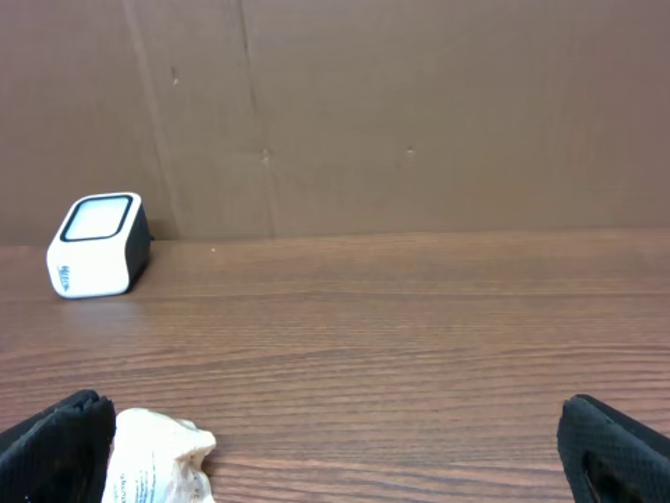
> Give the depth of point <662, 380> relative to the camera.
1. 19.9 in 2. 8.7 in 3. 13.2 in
3
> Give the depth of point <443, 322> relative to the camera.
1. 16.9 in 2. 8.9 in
1
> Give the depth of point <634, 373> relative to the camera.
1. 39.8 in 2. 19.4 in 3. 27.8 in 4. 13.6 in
4
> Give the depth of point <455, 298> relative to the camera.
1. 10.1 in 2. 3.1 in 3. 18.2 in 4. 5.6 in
3
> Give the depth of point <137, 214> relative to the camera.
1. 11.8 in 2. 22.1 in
2
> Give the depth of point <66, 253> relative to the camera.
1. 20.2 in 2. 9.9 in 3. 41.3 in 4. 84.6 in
1
